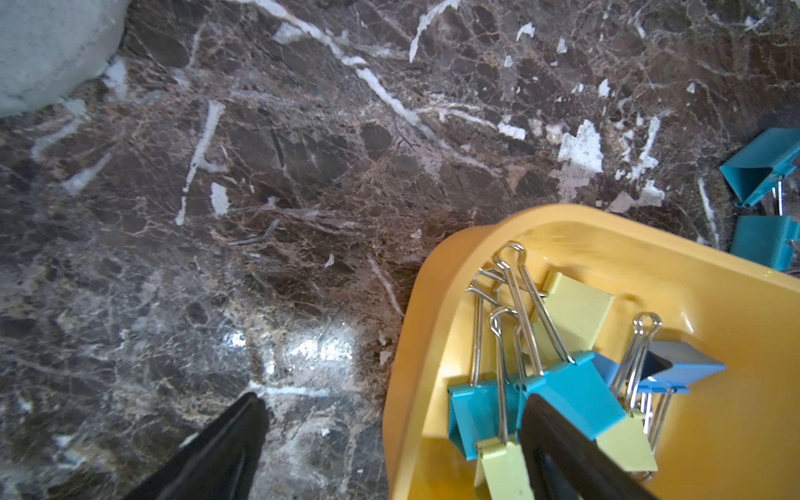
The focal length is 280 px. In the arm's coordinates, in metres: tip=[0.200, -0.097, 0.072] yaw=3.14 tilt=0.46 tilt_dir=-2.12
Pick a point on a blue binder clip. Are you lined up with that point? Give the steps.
Blue binder clip: at (571, 384)
Going straight down, the gripper lands at: (393, 407)
Offset right in the picture ~ 0.096 m
Offset up in the picture ~ -0.017 m (as if seen from straight overhead; perspective puts the point's pixel above the landing spot)
Picture right, in the arm's axes = (cos(yaw), sin(yaw)) = (cos(3.14), sin(3.14)) = (-1.000, 0.002)
Picture up, in the arm's axes = (-sin(yaw), cos(yaw)) = (-0.002, -1.000)
Move = offset right * picture right + offset up * picture up = 0.096 * (-1.000, 0.002) + (-0.017) * (-0.002, -1.000) = (-0.096, 0.017) m
New position = tip + move = (0.200, -0.097) + (-0.096, 0.017) = (0.104, -0.080) m
Distance to move = sqrt((-0.096)**2 + 0.017**2) = 0.097 m
Lined up (within 0.02 m)? 0.097 >= 0.02, so no
